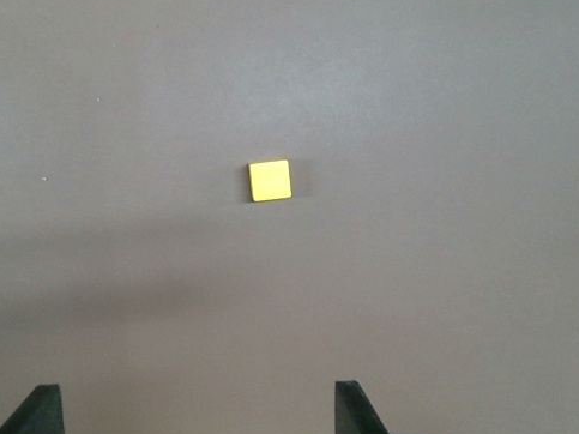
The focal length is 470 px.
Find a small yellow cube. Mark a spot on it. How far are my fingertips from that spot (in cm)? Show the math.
Where the fingertips would meet: pixel (199, 390), depth ≈ 16.4 cm
Small yellow cube: pixel (270, 176), depth ≈ 63.2 cm
Ahead = object depth - fingertip depth = 63.2 - 16.4 = 46.8 cm
Right of the fingertips ≈ 6.6 cm
Down from the fingertips ≈ -12.0 cm
Total distance = sqrt(ahead^2 + right^2 + down^2) = sqrt(46.8^2 + 6.6^2 + (-12.0)^2) = 48.8 cm
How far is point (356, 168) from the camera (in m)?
0.658
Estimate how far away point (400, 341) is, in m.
0.697
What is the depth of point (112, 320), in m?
0.698
